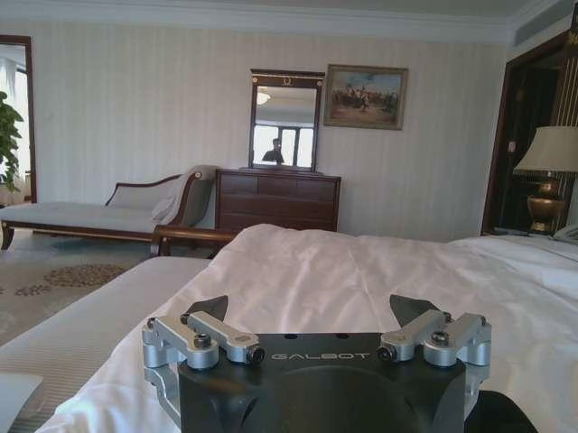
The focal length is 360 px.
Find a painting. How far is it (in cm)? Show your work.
Location: (366, 95)
Edge pixels: (326, 94), (404, 99)
Span in the image = sqrt((404 - 326)**2 + (99 - 94)**2) = 78 px
Actual span ~ 78.3 cm
Distance from the camera = focal length * actual span / span in the image = 360 * 78.3 / 78 = 361.4 cm
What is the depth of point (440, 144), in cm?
364.2
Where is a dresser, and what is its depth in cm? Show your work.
Location: (298, 200)
Edge pixels: (216, 199), (338, 200)
Span in the image = sqrt((338 - 216)**2 + (200 - 199)**2) = 122 px
Actual span ~ 113.4 cm
Distance from the camera = focal length * actual span / span in the image = 360 * 113.4 / 122 = 334.6 cm
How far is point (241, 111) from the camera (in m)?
3.673
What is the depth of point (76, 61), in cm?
367.3
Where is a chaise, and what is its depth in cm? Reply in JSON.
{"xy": [175, 200], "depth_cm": 312.8}
